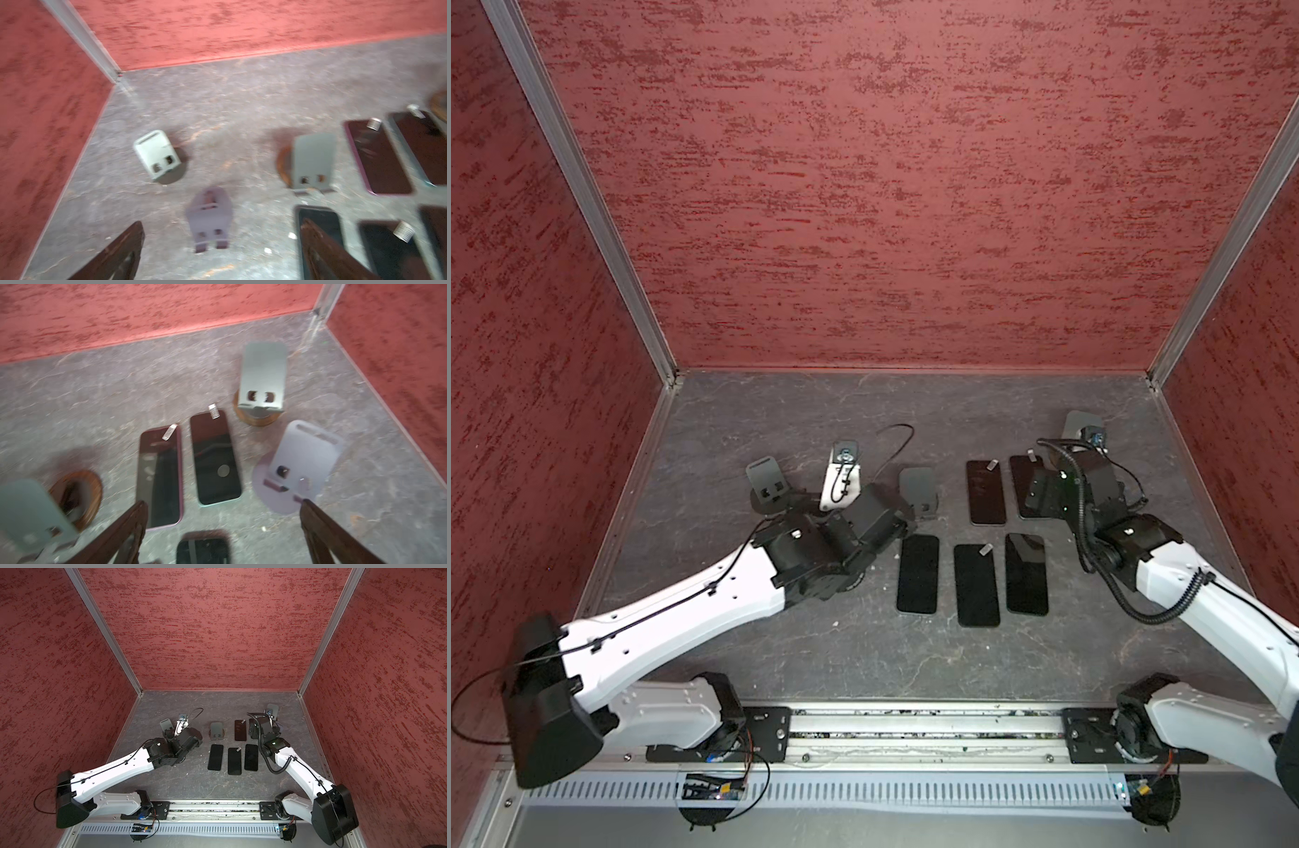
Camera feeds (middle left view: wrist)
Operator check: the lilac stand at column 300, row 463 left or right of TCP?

Right

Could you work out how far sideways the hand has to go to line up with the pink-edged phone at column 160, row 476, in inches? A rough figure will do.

Left 4 in

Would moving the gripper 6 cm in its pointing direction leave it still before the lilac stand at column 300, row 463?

Yes

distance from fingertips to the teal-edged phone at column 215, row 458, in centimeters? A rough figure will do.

17 cm

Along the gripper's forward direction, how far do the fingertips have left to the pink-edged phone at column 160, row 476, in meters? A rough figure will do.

0.13 m

